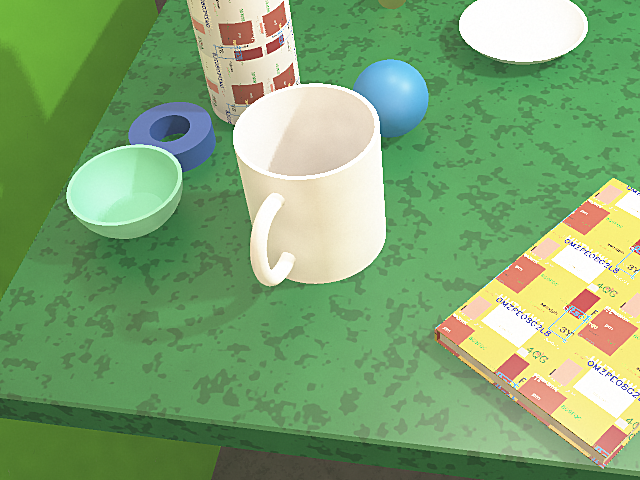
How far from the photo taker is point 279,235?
1.773 ft

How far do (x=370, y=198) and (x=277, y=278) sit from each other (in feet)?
0.251

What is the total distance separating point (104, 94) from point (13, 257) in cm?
24.6

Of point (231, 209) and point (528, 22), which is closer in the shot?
point (231, 209)

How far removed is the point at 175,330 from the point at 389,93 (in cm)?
22.7

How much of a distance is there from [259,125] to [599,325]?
0.809 ft

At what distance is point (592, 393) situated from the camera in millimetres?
476

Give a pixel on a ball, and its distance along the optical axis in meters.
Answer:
[394,95], 0.616 meters

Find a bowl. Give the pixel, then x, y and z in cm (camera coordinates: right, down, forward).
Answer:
(523, 29), at (17.4, -18.0, 73.0)

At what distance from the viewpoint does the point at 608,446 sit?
17.85 inches

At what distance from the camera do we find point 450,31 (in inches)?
29.36

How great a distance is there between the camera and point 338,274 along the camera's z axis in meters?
0.562

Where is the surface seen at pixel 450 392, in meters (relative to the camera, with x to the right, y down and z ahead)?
(0.076, 0.089, 0.500)

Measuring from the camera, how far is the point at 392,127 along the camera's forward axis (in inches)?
24.74

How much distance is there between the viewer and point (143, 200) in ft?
2.073

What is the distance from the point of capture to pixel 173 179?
0.623m

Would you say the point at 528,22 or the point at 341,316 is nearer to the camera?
the point at 341,316

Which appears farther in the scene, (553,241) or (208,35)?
(208,35)

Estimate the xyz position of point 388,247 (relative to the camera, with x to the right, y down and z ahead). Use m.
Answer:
(0.047, 0.005, 0.582)
